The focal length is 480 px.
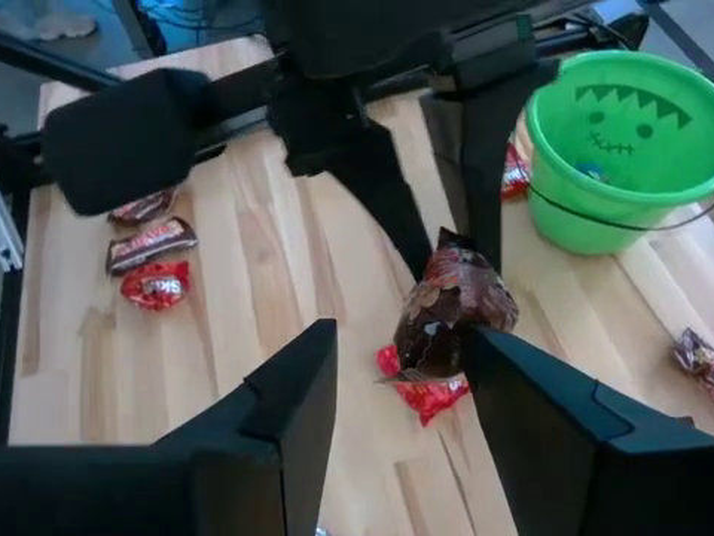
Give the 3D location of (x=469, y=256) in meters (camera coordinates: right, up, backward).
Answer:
(0.034, 0.003, -0.146)

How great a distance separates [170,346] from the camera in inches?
18.19

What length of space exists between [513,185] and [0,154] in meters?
0.55

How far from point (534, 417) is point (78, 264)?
0.55 m

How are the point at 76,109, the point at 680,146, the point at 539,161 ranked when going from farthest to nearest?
1. the point at 680,146
2. the point at 539,161
3. the point at 76,109

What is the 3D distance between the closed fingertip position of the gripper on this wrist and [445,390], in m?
0.31

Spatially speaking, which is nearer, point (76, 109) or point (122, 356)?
point (76, 109)

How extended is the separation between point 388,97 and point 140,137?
52.5cm

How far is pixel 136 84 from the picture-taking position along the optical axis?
11.9 cm

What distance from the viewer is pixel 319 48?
0.374 feet

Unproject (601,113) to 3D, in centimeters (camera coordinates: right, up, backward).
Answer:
(23.8, 15.0, -46.1)

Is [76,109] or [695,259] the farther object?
[695,259]

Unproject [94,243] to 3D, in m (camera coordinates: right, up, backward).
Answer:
(-0.283, 0.027, -0.529)

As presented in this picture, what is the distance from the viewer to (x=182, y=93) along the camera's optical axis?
0.12 meters

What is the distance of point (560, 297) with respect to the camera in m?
0.45

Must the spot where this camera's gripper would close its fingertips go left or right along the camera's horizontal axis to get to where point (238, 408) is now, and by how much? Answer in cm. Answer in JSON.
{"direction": "left", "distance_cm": 3.0}

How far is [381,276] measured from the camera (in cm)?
48.0

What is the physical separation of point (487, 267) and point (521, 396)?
67 millimetres

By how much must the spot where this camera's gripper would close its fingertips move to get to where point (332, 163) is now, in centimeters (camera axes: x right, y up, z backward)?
(-2.0, 4.6, -2.4)

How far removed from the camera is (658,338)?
1.391 ft

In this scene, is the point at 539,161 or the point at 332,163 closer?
the point at 332,163

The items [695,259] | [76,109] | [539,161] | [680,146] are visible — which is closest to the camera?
[76,109]

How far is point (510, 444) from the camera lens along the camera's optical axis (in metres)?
0.09

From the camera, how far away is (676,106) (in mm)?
418

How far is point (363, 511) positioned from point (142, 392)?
223 mm

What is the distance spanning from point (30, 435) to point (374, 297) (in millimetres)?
328

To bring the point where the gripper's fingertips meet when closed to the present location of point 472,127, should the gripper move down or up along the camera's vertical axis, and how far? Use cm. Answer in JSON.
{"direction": "up", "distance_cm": 5.8}
